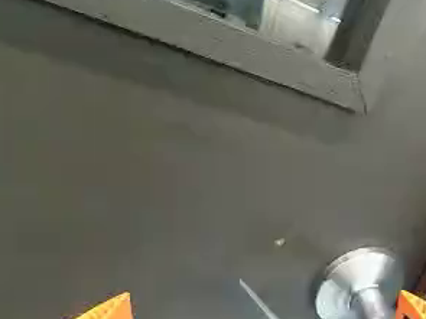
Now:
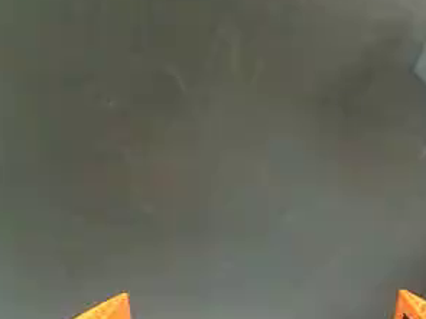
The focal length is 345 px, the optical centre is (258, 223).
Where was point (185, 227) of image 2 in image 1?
out of view
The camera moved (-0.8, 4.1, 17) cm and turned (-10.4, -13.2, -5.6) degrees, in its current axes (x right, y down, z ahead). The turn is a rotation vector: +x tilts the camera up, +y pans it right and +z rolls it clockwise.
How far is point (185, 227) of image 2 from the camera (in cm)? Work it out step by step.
Match in image 1: out of view, so can't triangulate
Depth by eye ≈ 25.9 cm
